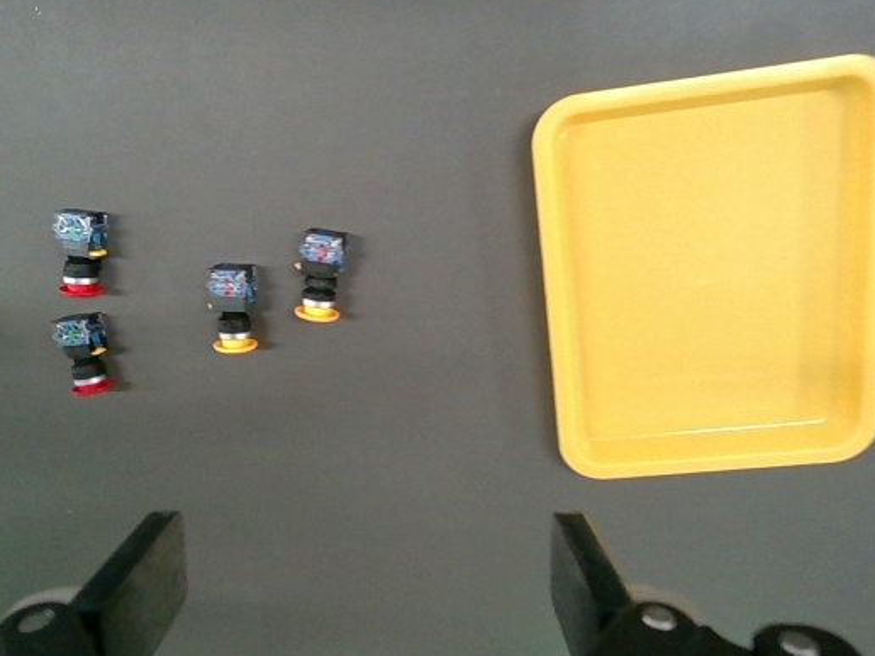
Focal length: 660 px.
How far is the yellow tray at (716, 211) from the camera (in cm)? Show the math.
True size ≈ 32.9 cm
Opposite edges: (713, 77), (743, 466)
Size in the image = √((743 - 713)² + (466 - 77)²) = 390 px
Depth = focal length · true size / size in the image = 660 · 32.9 / 390 = 55.7 cm
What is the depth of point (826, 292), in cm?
54.1
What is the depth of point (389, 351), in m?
0.610
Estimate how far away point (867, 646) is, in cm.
63.5
